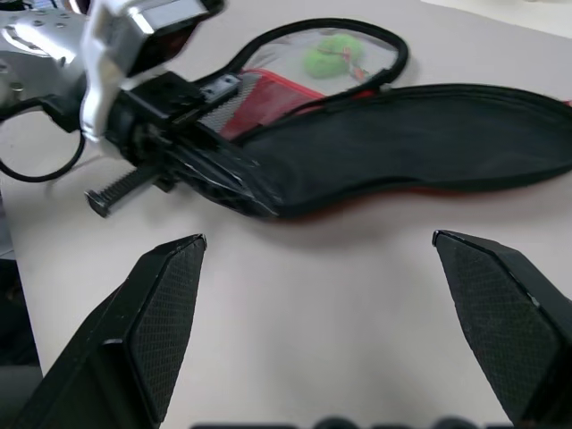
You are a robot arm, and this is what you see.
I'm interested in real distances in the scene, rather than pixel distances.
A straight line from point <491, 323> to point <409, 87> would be 30 cm long.
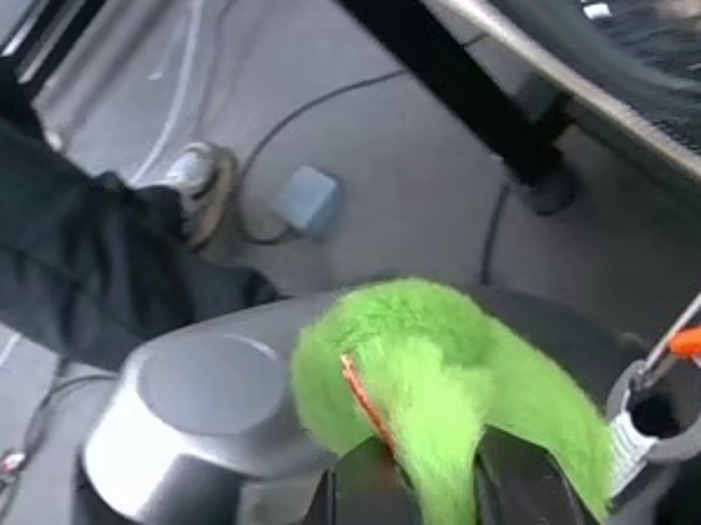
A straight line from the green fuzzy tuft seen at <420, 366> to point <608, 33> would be 9 cm long.
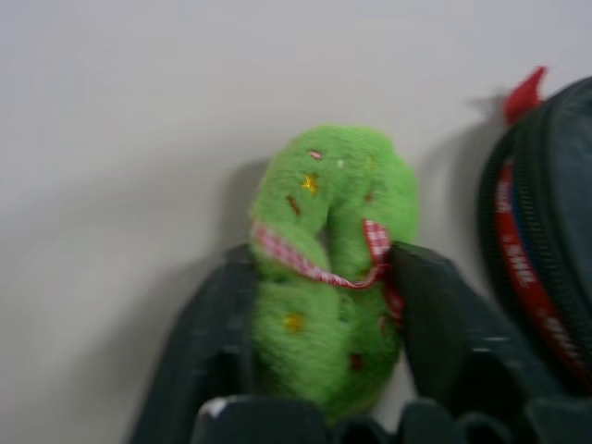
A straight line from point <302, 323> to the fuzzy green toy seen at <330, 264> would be 2 cm long.
